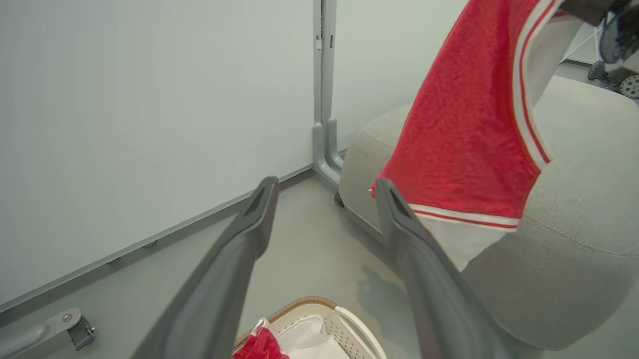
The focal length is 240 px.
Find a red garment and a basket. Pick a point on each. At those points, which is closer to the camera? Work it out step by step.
Red garment: pixel (471, 156), depth: about 25.1 cm
Basket: pixel (347, 329), depth: about 44.1 cm
Comparison: 25.1 < 44.1
Closer to the camera: red garment
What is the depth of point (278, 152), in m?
0.81
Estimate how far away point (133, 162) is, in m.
0.54
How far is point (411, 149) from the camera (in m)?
0.30
